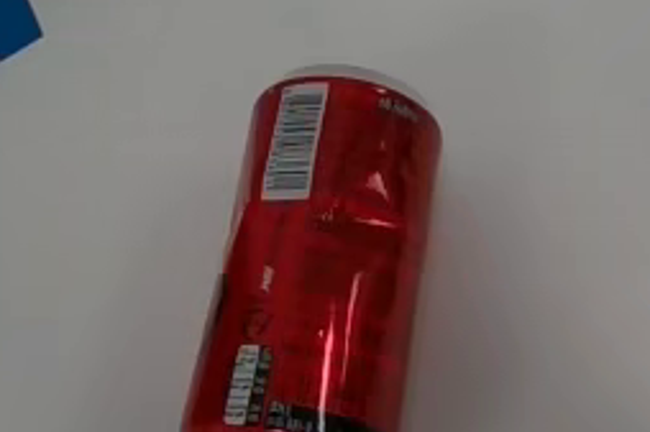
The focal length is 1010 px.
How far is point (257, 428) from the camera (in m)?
0.221
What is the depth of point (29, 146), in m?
0.342
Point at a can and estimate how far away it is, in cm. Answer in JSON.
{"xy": [308, 287], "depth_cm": 23.4}
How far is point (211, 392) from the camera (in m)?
0.231
